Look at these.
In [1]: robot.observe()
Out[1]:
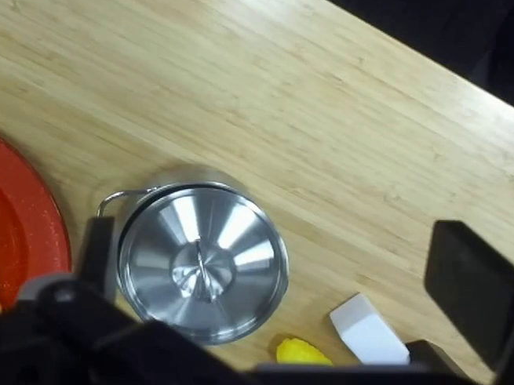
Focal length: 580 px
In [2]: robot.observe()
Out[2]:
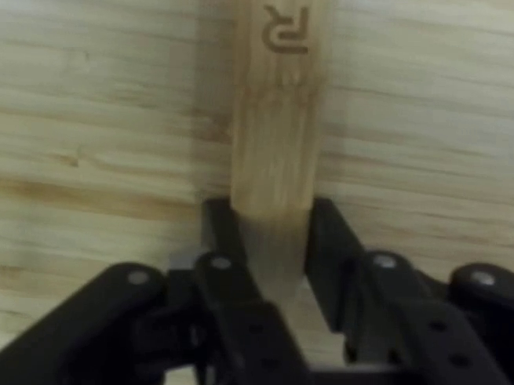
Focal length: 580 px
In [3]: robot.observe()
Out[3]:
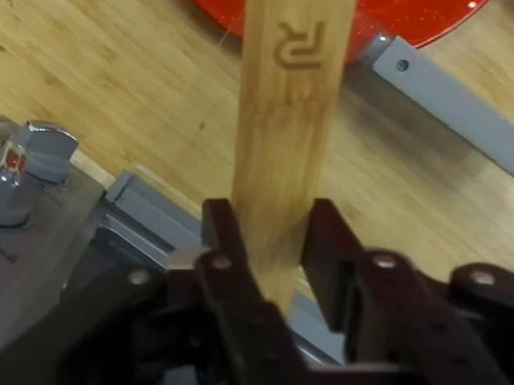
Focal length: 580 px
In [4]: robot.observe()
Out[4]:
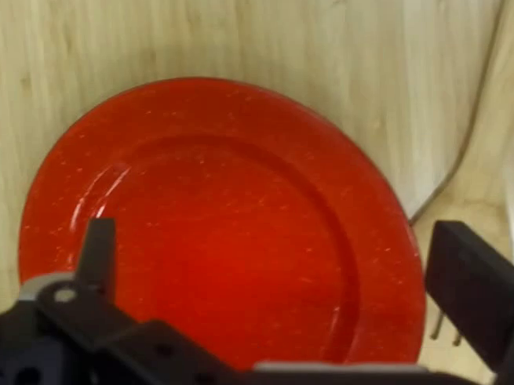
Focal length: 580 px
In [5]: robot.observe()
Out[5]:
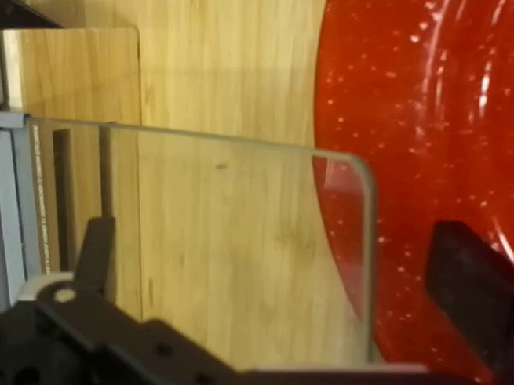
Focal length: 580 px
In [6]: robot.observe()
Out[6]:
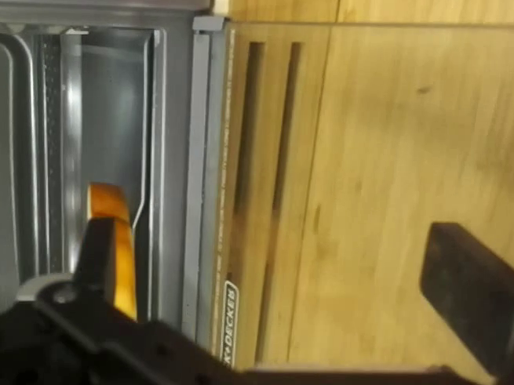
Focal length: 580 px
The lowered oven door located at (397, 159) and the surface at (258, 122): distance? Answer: 6.8 centimeters.
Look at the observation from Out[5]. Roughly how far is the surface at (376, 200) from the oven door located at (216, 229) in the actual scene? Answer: 8.7 centimeters.
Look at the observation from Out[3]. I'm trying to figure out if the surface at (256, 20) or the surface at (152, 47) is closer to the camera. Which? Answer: The surface at (256, 20).
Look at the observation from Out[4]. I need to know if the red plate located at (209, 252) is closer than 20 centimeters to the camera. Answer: No.
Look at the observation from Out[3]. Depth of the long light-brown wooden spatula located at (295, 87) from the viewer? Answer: 14.1 centimeters.
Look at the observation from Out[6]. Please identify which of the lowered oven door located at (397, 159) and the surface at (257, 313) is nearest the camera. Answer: The lowered oven door located at (397, 159).
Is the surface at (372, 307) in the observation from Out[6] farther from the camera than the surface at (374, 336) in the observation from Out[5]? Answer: Yes.
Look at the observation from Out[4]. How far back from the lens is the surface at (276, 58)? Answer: 35.2 centimeters.
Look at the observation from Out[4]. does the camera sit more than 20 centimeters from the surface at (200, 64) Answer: Yes.
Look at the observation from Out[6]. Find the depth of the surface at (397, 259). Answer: 27.2 centimeters.
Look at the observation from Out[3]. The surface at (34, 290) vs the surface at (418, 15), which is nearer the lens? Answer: The surface at (34, 290).
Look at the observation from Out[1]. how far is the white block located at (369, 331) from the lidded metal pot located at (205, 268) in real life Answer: 16.5 centimeters.
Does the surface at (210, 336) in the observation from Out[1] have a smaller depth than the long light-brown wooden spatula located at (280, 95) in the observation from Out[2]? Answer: No.
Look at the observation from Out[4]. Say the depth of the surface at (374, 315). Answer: 34.8 centimeters.
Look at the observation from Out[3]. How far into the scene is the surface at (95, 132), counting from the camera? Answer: 39.8 centimeters.
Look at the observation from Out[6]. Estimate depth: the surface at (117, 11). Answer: 23.4 centimeters.
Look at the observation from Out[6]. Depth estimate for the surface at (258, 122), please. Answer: 29.0 centimeters.
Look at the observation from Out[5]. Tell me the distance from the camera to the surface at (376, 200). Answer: 18.9 centimeters.
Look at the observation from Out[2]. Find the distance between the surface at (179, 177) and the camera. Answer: 17.2 centimeters.
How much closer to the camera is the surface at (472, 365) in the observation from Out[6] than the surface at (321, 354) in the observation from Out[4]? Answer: 11.8 centimeters.
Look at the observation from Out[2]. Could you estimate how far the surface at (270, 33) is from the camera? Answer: 14.0 centimeters.
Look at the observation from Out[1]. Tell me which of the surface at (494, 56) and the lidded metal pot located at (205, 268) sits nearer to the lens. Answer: The lidded metal pot located at (205, 268).
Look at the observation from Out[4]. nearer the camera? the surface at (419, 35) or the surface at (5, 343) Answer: The surface at (5, 343).
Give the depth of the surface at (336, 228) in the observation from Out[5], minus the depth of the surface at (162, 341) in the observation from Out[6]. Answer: 10.5 centimeters.
